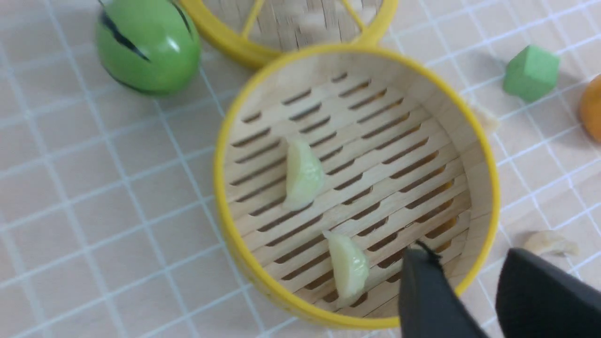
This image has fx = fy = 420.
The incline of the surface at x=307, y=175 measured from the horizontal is 40°.
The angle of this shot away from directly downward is 18°.
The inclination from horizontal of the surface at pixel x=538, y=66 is 2°.
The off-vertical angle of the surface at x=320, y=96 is 86°.
